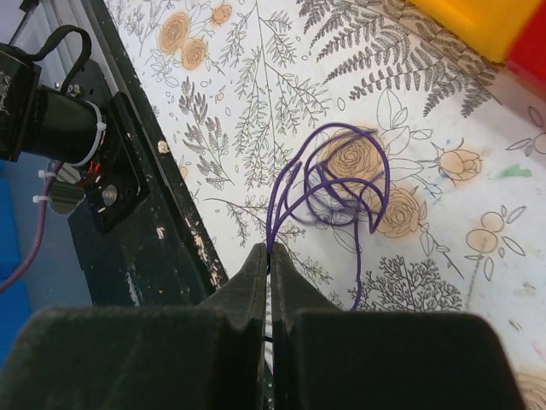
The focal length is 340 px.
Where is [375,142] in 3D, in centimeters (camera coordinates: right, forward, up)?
(5.9, 19.1, 3.8)

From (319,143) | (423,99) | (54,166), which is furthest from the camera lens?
(54,166)

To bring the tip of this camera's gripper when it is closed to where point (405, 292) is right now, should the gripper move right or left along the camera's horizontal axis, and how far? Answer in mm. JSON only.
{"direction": "right", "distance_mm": 70}

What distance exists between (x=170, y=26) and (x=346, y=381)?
347 mm

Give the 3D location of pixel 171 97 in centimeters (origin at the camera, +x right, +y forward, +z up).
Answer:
(-8.9, 29.1, 9.6)

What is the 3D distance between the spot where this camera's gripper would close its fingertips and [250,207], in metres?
0.084

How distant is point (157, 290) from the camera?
26.9 centimetres

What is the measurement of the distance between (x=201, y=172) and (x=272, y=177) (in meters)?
0.065

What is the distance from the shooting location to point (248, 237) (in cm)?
22.7

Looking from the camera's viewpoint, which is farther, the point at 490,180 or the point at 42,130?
the point at 42,130

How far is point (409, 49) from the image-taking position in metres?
0.189

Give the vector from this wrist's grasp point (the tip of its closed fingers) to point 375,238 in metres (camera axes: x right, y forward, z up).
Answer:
(0.058, 0.035, 0.003)

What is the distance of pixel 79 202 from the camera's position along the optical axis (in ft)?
1.119

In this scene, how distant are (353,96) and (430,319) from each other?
7.47 inches

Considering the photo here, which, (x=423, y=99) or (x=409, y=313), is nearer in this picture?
(x=409, y=313)

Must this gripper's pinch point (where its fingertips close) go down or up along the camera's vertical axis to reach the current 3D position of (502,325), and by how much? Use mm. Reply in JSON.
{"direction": "down", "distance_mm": 34}

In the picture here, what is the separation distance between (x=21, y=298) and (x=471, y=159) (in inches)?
17.00

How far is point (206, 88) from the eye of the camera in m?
0.269

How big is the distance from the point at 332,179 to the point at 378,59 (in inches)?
3.00

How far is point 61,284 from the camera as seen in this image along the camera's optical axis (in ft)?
1.106

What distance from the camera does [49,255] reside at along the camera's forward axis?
0.357 m

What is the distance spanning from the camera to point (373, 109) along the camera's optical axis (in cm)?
19.5

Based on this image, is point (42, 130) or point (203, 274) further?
point (42, 130)

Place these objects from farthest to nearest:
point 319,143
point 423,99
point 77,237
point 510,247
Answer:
point 77,237 > point 319,143 > point 423,99 > point 510,247

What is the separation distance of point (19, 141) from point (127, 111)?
0.316 ft

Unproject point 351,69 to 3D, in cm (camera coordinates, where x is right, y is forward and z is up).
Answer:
(4.8, 20.6, 8.6)

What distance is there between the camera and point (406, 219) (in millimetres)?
177
